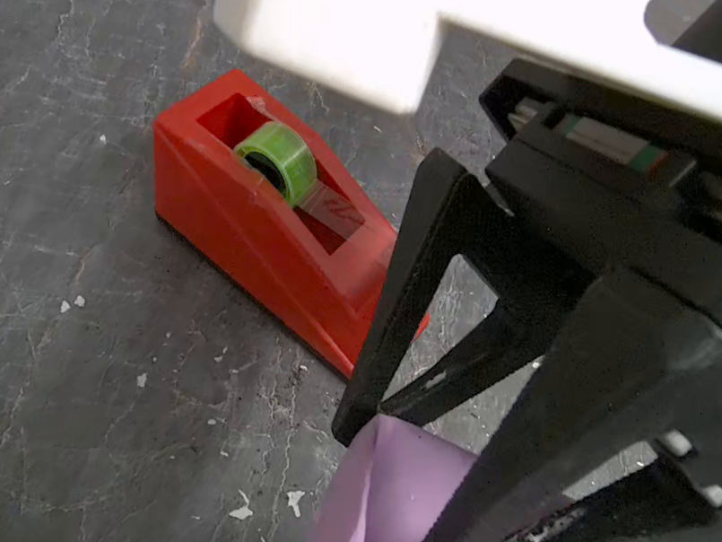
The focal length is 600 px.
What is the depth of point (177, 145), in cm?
28.0
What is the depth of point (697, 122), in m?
0.105
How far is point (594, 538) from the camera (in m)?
0.125
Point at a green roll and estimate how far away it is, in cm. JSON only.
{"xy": [279, 153], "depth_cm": 27.1}
